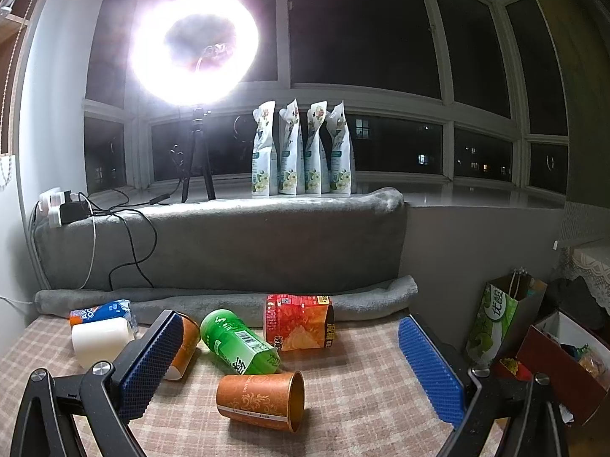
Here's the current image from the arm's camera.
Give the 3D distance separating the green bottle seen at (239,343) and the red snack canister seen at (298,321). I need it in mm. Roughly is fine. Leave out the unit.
83

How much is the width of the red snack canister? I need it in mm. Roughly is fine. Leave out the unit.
95

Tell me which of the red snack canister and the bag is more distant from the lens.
bag

